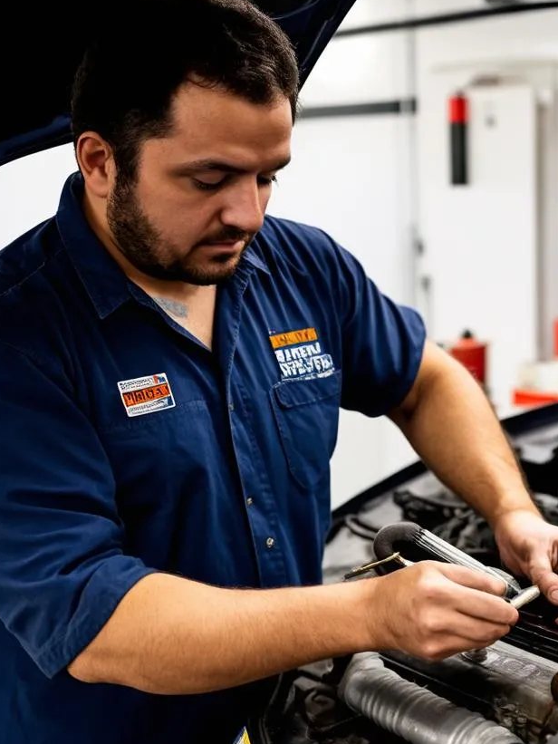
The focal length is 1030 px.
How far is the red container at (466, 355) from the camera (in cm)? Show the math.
Endpoints: (450, 346), (486, 384)
Real size ≈ 20.7 cm
Apparent size = √((486 − 450)² + (384 − 346)²) = 52 px
Depth = focal length × real size ÷ apparent size = 1030 × 20.7 ÷ 52 = 410.0 cm
